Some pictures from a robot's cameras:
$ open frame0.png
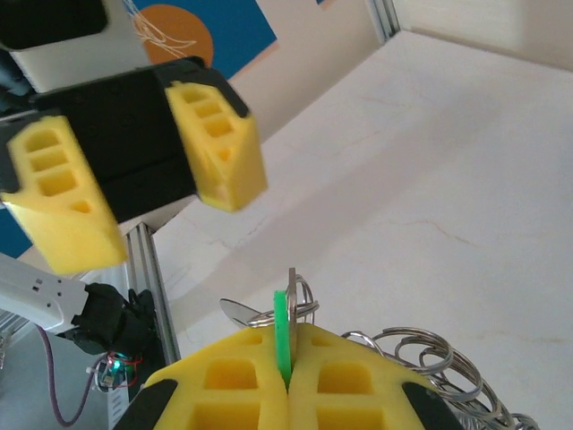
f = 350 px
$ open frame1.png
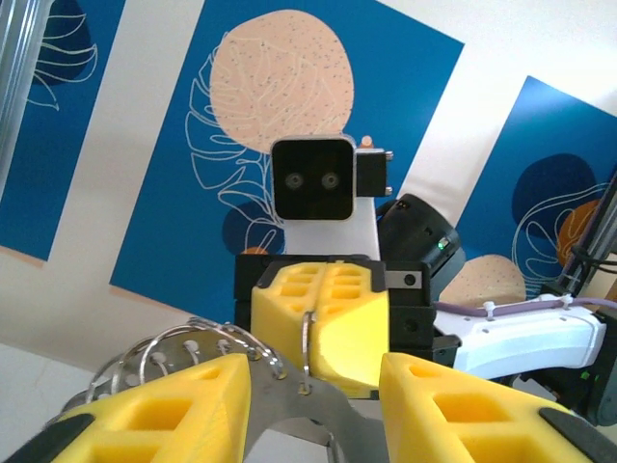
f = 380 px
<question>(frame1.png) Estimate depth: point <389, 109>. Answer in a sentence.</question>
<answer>Point <389, 109> appears at a camera distance of 64.0 centimeters.</answer>
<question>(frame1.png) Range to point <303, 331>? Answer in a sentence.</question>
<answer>The distance between the lens and point <303, 331> is 11.4 centimeters.</answer>
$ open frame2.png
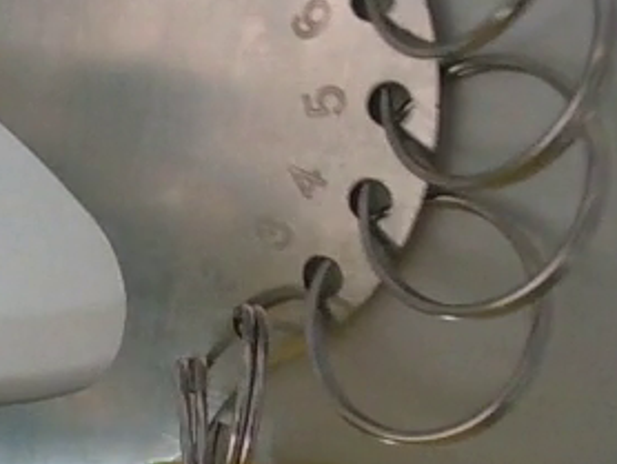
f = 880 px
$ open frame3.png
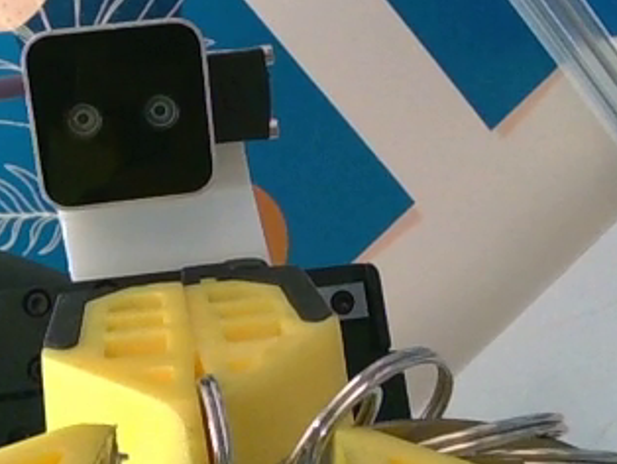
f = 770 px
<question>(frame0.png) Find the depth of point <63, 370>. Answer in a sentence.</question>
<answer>Point <63, 370> has a depth from the camera of 65.5 centimeters.</answer>
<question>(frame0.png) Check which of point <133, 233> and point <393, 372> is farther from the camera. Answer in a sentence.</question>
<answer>Of point <133, 233> and point <393, 372>, the one sitting further away is point <133, 233>.</answer>
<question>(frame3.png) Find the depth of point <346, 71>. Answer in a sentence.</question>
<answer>By my estimate, point <346, 71> is 75.8 centimeters from the camera.</answer>
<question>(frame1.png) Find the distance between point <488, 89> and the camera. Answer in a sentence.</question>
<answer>Relative to the camera, point <488, 89> sits at a depth of 64.2 centimeters.</answer>
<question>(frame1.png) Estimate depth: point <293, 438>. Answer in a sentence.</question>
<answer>Point <293, 438> appears at a camera distance of 67.7 centimeters.</answer>
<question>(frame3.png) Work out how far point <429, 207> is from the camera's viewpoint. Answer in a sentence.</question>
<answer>The camera's distance to point <429, 207> comes out to 80.6 centimeters.</answer>
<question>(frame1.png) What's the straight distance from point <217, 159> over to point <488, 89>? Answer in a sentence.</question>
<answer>Measured point to point, point <217, 159> and point <488, 89> are 47.7 centimeters apart.</answer>
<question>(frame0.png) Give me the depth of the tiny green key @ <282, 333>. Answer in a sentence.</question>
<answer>The camera is separated from the tiny green key @ <282, 333> by 6.9 centimeters.</answer>
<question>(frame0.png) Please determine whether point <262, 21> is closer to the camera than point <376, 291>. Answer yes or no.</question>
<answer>no</answer>
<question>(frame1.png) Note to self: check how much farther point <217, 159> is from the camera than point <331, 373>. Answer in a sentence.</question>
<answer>The depth offset of point <217, 159> relative to point <331, 373> is 52.8 centimeters.</answer>
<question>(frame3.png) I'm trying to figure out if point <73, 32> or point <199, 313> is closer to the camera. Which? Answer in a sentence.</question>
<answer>Between point <73, 32> and point <199, 313>, the lens is nearest to point <199, 313>.</answer>
